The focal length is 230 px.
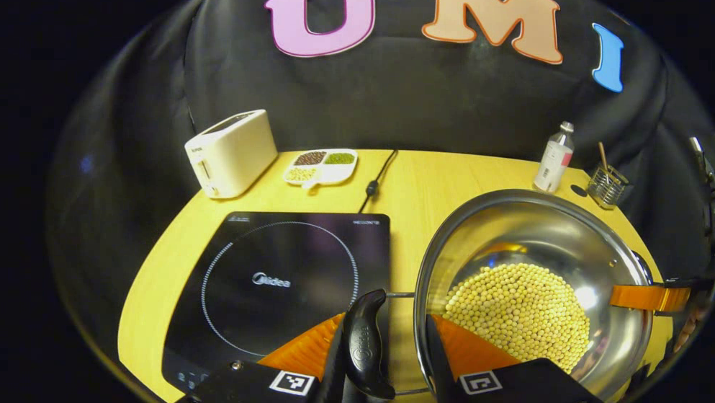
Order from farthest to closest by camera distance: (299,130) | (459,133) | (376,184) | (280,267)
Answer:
(299,130), (459,133), (376,184), (280,267)

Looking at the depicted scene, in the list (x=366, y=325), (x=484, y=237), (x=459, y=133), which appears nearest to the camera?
(x=366, y=325)

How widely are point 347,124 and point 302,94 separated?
0.152 meters

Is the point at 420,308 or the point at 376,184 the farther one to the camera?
the point at 376,184

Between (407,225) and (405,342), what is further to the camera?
(407,225)

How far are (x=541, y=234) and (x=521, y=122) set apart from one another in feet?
1.420

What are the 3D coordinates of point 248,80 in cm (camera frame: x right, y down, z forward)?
(-31.4, -38.4, 50.8)

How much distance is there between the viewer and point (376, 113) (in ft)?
1.752

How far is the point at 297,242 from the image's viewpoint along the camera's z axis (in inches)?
11.00

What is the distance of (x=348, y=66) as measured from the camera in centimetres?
45.5

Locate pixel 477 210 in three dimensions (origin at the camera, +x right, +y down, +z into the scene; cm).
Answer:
(9.8, 0.8, 17.1)

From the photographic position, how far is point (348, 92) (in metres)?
0.506

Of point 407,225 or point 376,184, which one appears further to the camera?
point 376,184

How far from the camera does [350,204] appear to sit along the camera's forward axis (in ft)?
1.364

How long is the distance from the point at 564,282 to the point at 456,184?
12.54 inches

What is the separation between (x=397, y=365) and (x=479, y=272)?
141 mm

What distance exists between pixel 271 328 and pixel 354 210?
26.4 cm

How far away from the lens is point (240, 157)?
44.6cm

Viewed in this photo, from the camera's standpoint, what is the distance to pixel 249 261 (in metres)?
0.258

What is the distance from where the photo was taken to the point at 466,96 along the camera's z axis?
1.472ft

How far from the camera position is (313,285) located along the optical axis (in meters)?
0.225

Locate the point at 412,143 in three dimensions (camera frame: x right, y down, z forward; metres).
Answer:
(0.139, -0.173, 0.573)

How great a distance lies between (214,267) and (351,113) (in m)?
0.486
